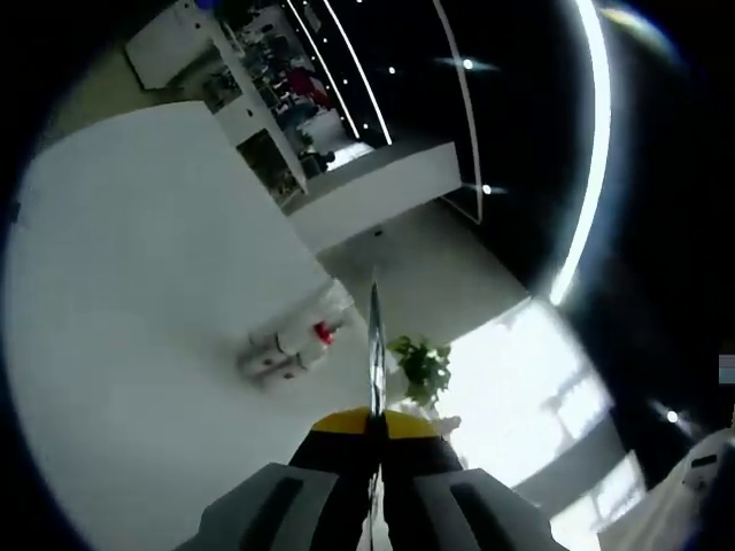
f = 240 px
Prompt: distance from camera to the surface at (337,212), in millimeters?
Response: Estimated at 2584 millimeters.

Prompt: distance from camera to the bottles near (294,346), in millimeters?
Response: Estimated at 294 millimeters.

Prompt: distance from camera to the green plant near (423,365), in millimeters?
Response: Estimated at 1089 millimeters.

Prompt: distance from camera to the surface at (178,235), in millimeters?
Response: Estimated at 262 millimeters.

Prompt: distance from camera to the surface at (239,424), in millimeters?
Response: Estimated at 234 millimeters.

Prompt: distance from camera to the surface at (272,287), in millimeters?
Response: Estimated at 529 millimeters.

